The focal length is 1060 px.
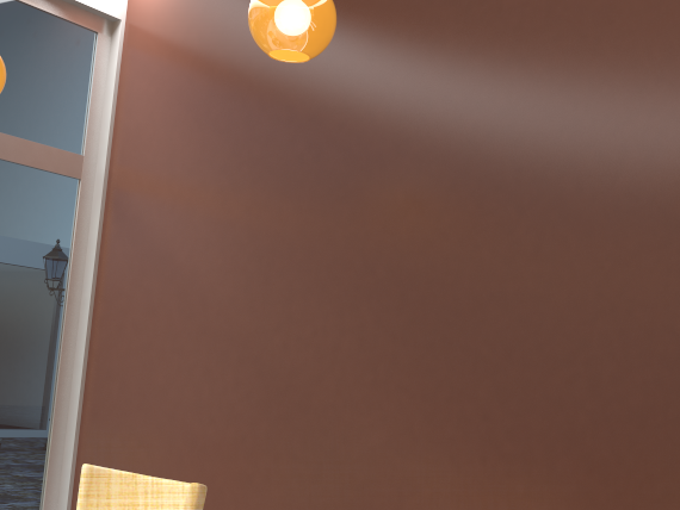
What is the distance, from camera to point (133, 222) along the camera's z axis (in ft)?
20.3

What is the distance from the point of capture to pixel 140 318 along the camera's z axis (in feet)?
19.8

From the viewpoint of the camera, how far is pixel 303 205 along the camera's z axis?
542 cm

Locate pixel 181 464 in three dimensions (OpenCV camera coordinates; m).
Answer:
(-0.84, 1.11, 5.68)

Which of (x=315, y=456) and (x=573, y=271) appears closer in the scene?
(x=573, y=271)

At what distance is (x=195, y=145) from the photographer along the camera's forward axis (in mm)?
5977

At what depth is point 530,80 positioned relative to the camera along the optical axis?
460 centimetres

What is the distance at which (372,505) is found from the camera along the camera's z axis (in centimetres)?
487

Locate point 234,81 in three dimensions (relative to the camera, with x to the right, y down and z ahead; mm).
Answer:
(-579, -956, 5863)

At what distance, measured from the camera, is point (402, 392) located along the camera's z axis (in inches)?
191

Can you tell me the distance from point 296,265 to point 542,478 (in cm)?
175

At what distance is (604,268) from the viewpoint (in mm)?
4196

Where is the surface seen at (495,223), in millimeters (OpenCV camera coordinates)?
(686, -139, 4627)

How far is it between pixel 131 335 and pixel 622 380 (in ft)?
9.91

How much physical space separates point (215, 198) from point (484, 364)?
77.8 inches

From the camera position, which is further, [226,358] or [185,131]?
[185,131]

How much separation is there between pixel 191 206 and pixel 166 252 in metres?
0.30

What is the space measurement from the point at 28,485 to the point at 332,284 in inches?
86.6

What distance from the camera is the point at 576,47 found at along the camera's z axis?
4.45 meters

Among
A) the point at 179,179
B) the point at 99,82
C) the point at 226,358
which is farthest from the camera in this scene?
the point at 99,82

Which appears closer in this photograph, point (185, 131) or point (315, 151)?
point (315, 151)

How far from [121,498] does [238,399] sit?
118 centimetres

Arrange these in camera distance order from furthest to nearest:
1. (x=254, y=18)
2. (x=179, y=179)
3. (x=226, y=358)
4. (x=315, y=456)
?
(x=179, y=179) → (x=226, y=358) → (x=315, y=456) → (x=254, y=18)
